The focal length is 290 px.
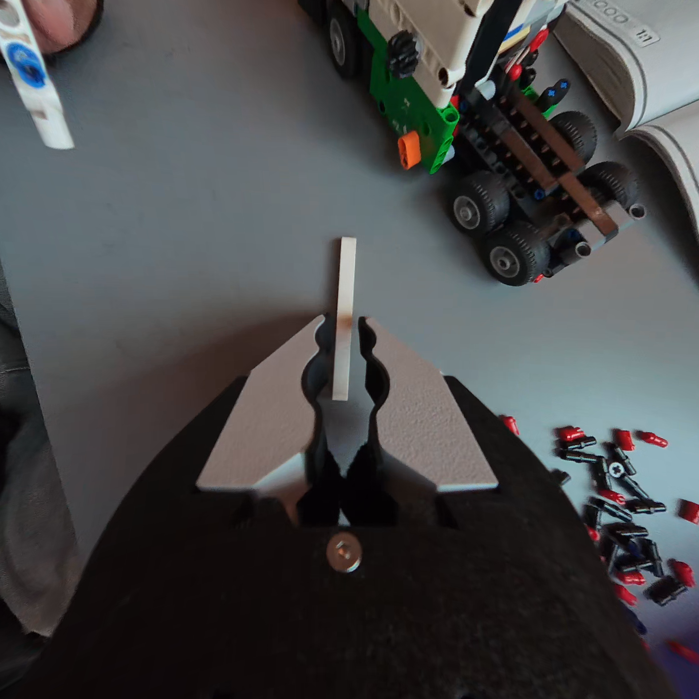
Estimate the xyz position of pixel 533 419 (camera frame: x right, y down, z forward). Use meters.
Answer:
(0.099, 0.037, 0.157)

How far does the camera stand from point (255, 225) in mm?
164

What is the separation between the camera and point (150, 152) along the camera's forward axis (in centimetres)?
16.6

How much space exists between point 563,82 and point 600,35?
0.049 m

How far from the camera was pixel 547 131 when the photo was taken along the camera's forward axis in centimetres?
13.7

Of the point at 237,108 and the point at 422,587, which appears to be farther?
the point at 237,108

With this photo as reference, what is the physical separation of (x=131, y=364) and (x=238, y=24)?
0.208 meters

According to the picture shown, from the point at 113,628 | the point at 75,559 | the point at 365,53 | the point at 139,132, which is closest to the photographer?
the point at 113,628

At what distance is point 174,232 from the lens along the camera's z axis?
0.531 feet

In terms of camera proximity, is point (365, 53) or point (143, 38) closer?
point (365, 53)

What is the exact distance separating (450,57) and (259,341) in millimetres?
142

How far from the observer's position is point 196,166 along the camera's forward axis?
0.543ft

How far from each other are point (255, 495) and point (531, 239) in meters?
0.149

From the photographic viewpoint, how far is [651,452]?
156 millimetres

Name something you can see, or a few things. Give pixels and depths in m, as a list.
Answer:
- open booklet [624, 56]: 0.155 m
- grey table [189, 226]: 0.162 m
- long white beam [347, 272]: 0.155 m

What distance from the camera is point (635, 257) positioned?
0.167 m

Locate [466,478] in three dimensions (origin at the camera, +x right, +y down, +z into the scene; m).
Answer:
(0.026, 0.029, 0.065)

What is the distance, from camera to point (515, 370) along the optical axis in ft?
0.523
